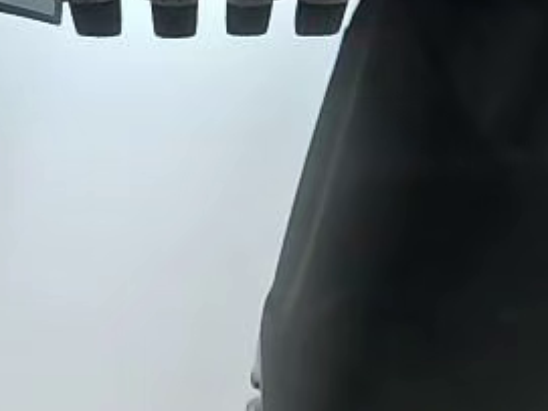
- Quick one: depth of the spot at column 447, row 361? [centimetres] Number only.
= 5.8
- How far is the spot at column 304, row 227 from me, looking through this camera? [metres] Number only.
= 0.066
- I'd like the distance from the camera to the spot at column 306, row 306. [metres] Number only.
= 0.064
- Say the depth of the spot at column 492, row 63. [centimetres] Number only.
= 5.0
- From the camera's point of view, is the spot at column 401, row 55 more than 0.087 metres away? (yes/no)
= no
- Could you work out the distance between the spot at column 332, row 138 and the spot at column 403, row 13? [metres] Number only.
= 0.014
